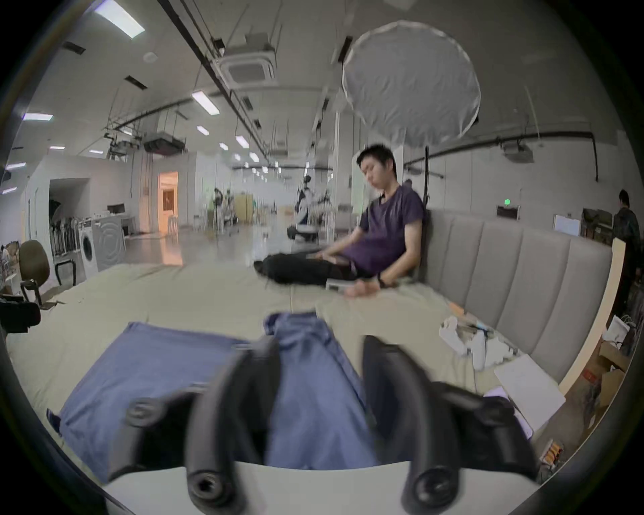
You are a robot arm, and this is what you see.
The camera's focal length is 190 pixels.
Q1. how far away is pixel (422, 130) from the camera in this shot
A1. About 88.2 cm

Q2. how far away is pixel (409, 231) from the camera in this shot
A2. About 78.9 cm

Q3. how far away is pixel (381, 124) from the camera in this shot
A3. About 98.7 cm

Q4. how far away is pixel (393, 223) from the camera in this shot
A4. About 83.4 cm

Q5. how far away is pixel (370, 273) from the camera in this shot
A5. About 90.8 cm

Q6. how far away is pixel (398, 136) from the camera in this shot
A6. About 99.6 cm

